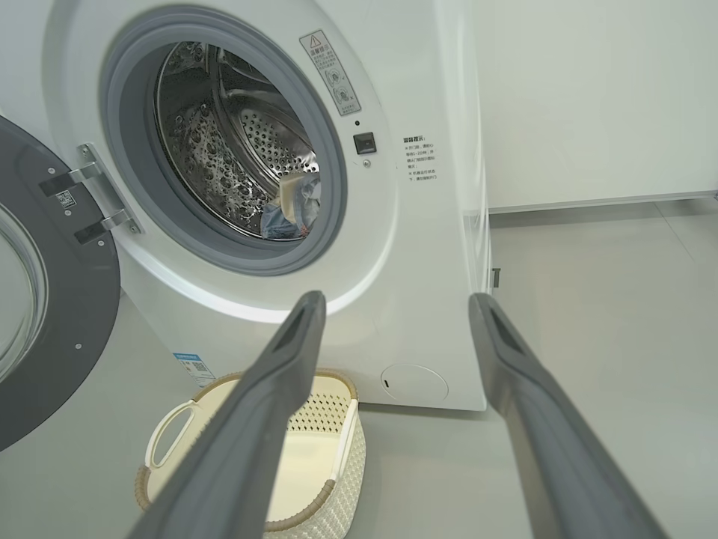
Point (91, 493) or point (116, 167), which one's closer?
Point (116, 167)
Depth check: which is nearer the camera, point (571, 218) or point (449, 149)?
Point (449, 149)
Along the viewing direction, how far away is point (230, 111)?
73.8 centimetres
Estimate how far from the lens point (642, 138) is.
75.8 centimetres
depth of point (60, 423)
80.2 centimetres
